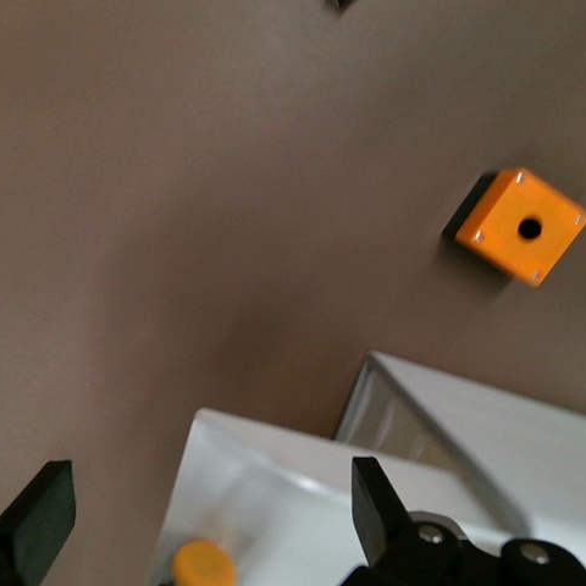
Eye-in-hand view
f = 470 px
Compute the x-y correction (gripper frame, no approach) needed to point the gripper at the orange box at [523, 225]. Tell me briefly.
Shift 0.259 meters to the right and 0.092 meters up.
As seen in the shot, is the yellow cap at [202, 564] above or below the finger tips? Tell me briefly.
The yellow cap at [202, 564] appears below the finger tips in the shot.
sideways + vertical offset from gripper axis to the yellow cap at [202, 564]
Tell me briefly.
That's 0.013 meters to the left and 0.110 meters down.
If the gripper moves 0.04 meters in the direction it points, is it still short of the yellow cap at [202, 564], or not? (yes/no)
yes
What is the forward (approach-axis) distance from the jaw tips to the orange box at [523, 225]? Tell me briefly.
Roughly 0.259 meters.
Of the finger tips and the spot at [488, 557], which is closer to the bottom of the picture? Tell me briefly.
The spot at [488, 557] is closer to the bottom edge than the finger tips.
